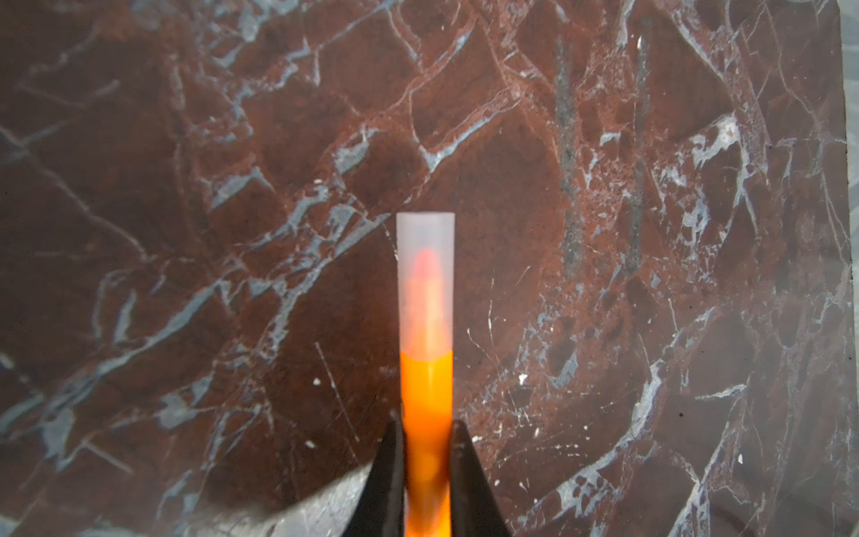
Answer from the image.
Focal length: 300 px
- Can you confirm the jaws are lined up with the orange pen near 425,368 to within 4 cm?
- yes
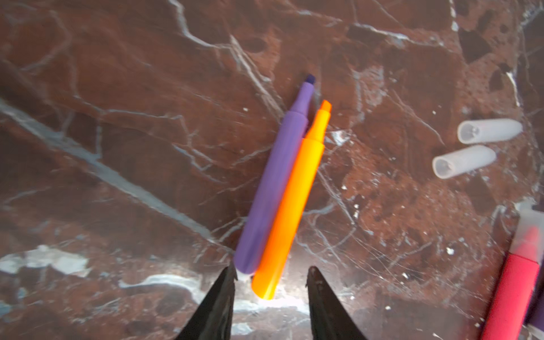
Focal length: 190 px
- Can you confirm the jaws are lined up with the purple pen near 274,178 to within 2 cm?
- no
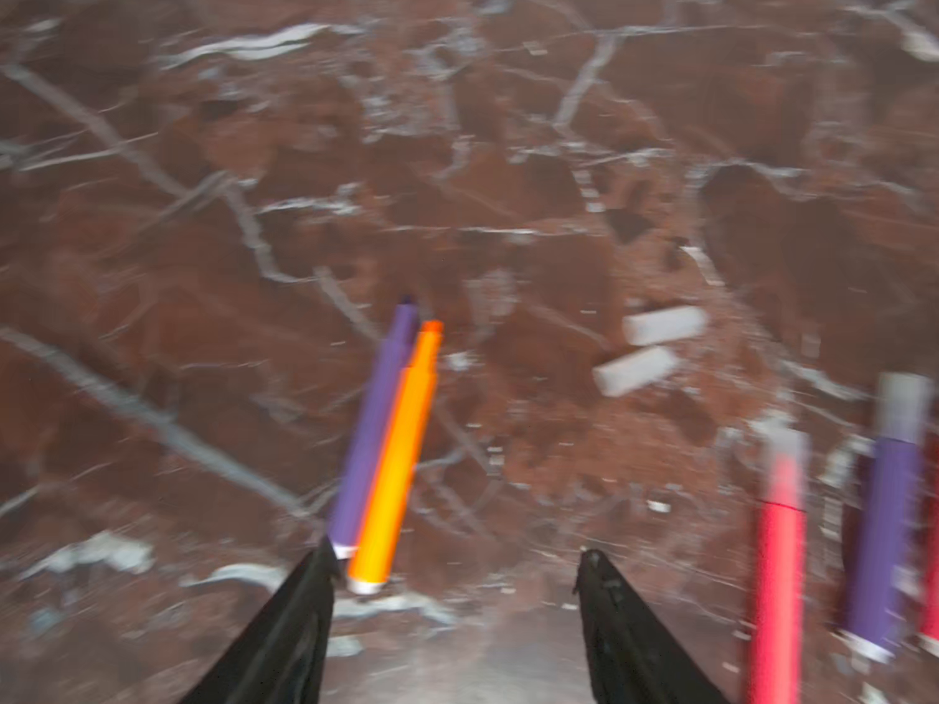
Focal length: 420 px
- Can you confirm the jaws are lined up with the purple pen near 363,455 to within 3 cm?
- no
